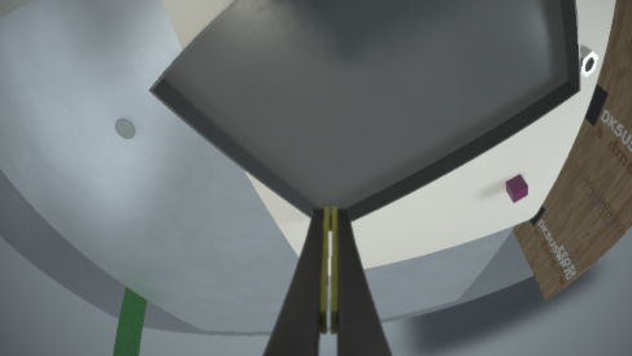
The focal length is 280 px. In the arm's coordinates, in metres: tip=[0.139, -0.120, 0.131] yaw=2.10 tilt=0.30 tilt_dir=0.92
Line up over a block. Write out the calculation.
Block: pixel (517, 189)
Going straight down, the gripper lands at: (312, 66)
Error right in the image ≈ 0.240 m
Error up in the image ≈ -0.145 m
Image right, in the arm's axes = (cos(yaw), sin(yaw)) = (cos(2.10), sin(2.10)) = (-0.505, 0.863)
Image up, in the arm's axes = (-sin(yaw), cos(yaw)) = (-0.863, -0.505)
Move = error right × image right + error up × image up = 0.240 × (-0.505, 0.863) + (-0.145) × (-0.863, -0.505) = (0.004, 0.280) m
Goal = tip + move = (0.139, -0.120) + (0.004, 0.280) = (0.143, 0.160) m
Distance to move = √(0.004² + 0.280²) = 0.280 m
Lined up already (within 0.02 m)? 0.280 ≥ 0.02, so no
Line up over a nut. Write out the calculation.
Nut: pixel (589, 64)
Going straight down, the gripper lands at: (312, 66)
Error right in the image ≈ 0.271 m
Error up in the image ≈ 0.022 m
Image right, in the arm's axes = (cos(yaw), sin(yaw)) = (cos(2.10), sin(2.10)) = (-0.505, 0.863)
Image up, in the arm's axes = (-sin(yaw), cos(yaw)) = (-0.863, -0.505)
Move = error right × image right + error up × image up = 0.271 × (-0.505, 0.863) + 0.022 × (-0.863, -0.505) = (-0.156, 0.223) m
Goal = tip + move = (0.139, -0.120) + (-0.156, 0.223) = (-0.017, 0.103) m
Distance to move = √((-0.156)² + 0.223²) = 0.272 m
Lined up already (within 0.02 m)? 0.272 ≥ 0.02, so no
